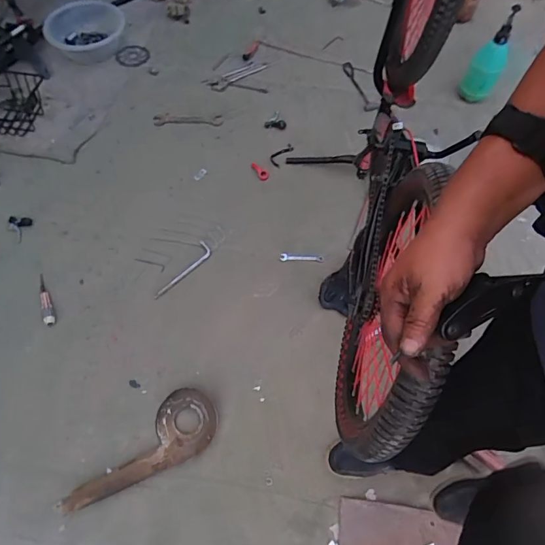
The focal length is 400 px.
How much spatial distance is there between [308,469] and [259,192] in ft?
2.963

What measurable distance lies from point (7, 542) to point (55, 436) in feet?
0.798

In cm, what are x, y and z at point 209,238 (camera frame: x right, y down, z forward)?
(-21.4, -11.1, 133.3)

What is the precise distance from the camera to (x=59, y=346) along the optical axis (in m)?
1.089

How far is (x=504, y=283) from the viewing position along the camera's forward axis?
0.368 meters

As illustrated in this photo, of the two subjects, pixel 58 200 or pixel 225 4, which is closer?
pixel 58 200

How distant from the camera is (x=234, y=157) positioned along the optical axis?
4.861ft

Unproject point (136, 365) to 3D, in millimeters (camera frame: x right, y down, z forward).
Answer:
(-387, 265, 1095)

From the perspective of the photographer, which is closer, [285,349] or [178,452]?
[178,452]

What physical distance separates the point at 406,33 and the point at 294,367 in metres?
0.900

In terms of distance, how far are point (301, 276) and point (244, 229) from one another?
0.859 ft

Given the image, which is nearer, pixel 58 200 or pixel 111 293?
pixel 111 293

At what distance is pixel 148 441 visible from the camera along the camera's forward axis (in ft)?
3.285

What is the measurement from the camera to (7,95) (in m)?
1.584

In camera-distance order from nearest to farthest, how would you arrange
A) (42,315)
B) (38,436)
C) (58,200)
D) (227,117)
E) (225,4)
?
(38,436) → (42,315) → (58,200) → (227,117) → (225,4)

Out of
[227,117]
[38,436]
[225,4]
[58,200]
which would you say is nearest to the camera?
[38,436]

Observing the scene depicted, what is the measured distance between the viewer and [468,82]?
1.561 metres

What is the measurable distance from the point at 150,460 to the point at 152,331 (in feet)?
1.146

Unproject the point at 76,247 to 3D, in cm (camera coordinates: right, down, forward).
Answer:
(-63.6, -7.9, 125.3)

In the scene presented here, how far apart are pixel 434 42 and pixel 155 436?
1.131m

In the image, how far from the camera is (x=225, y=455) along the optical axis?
3.284 feet

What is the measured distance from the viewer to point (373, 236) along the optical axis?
2.494 feet

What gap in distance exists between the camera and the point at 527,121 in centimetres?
33.4
